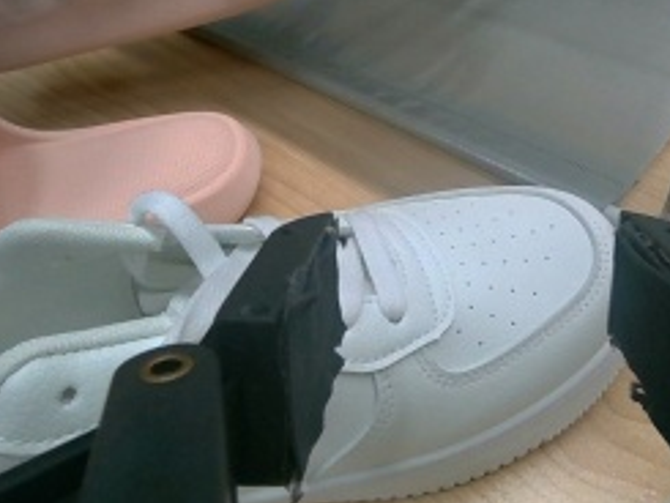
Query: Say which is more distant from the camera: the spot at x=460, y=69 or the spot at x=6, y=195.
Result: The spot at x=460, y=69
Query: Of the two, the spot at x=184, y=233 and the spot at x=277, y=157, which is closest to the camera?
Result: The spot at x=184, y=233
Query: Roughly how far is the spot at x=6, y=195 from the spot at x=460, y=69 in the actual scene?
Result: Approx. 10.0 inches
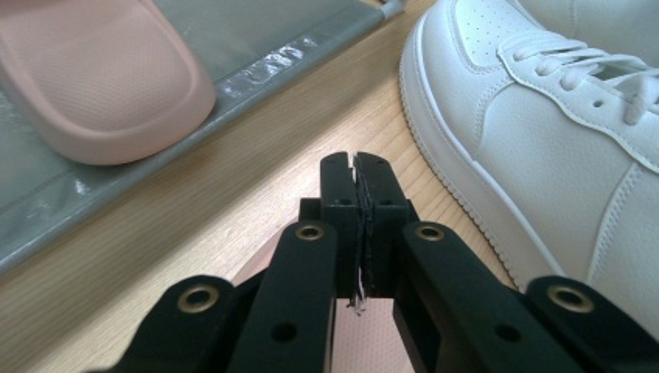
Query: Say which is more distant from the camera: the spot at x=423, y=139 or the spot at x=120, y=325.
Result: The spot at x=423, y=139
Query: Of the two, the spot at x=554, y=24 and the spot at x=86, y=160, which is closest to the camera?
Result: The spot at x=86, y=160
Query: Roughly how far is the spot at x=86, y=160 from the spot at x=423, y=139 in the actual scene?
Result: Approx. 7.5 inches
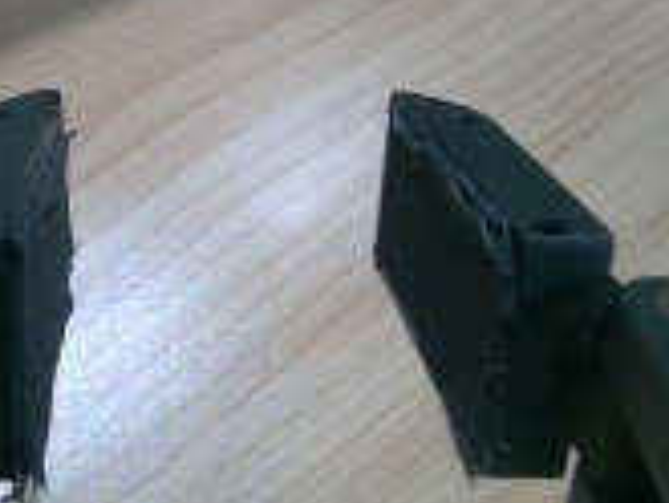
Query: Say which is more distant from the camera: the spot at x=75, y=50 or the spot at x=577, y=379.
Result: The spot at x=75, y=50
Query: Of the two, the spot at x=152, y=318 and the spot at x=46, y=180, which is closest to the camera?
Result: The spot at x=46, y=180
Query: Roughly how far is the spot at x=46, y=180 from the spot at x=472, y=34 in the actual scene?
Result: Approx. 7.4 inches
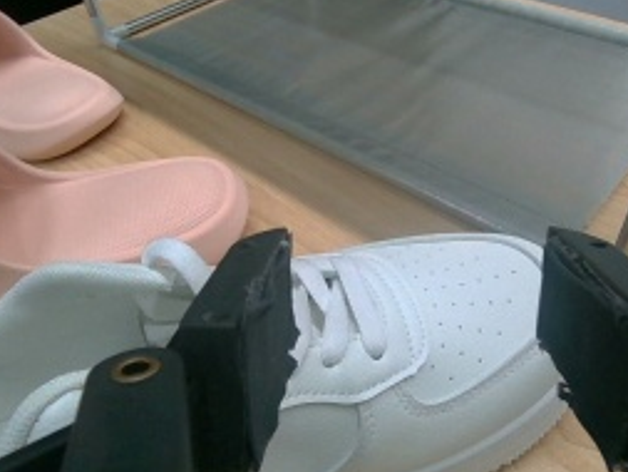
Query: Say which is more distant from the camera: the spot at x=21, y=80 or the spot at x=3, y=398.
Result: The spot at x=21, y=80
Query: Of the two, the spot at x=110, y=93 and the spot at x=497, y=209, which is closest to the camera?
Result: The spot at x=497, y=209
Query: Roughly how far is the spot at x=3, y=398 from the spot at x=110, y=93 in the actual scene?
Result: Approx. 10.1 inches
